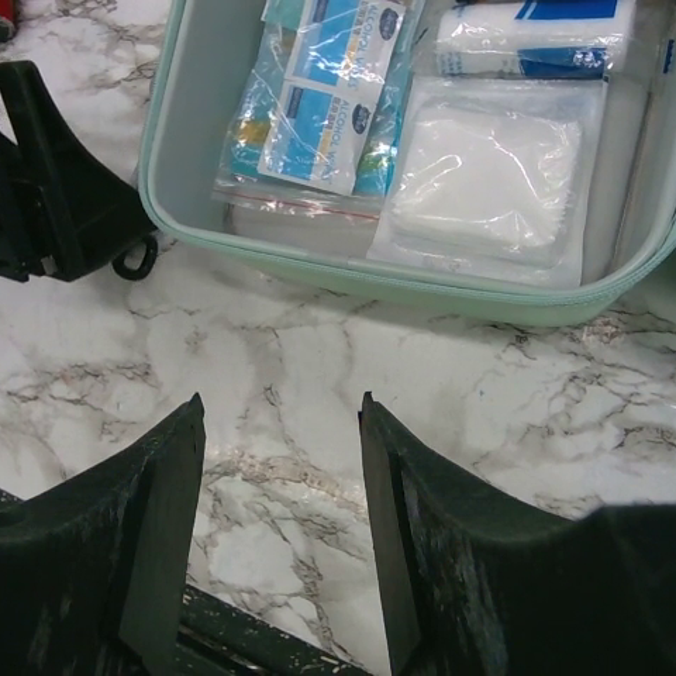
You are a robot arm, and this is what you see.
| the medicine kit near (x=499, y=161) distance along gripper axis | 5.7 inches. |
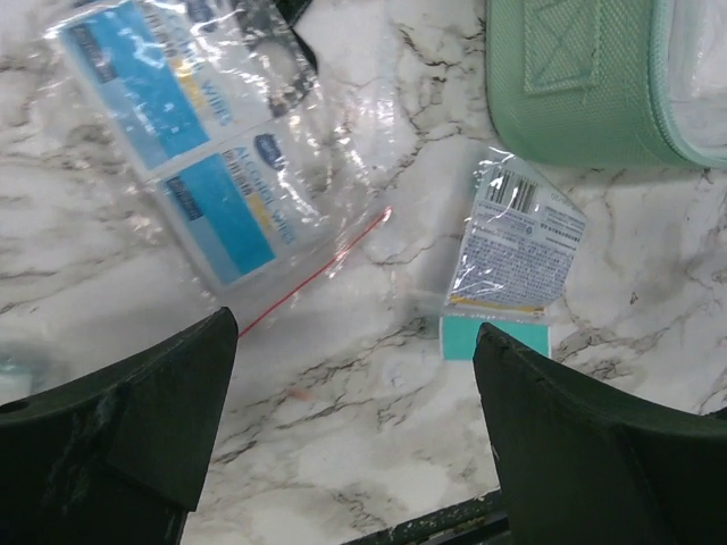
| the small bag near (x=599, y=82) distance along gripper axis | 2.6 inches. |
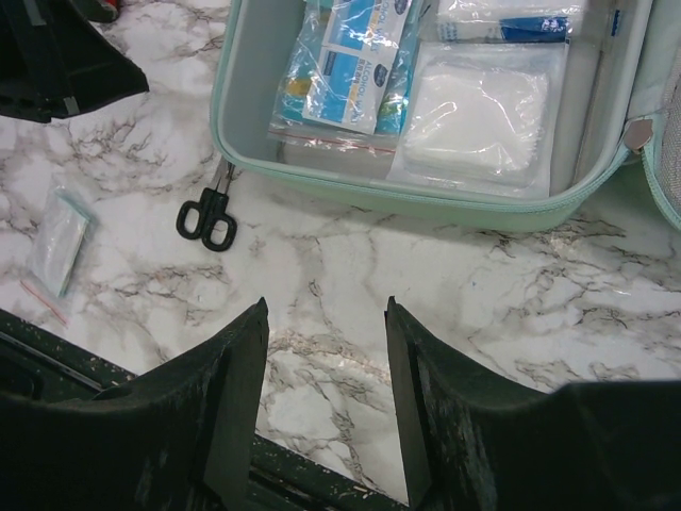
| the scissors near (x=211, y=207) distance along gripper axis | 7.1 inches. |
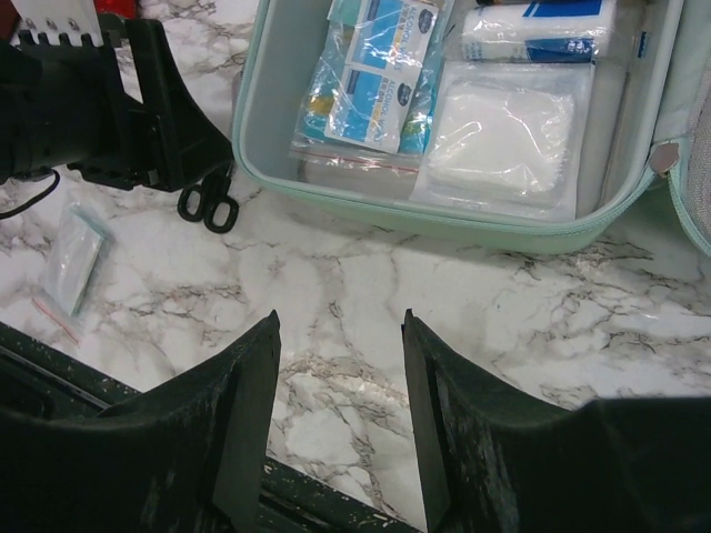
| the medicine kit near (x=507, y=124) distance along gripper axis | 6.0 inches. |
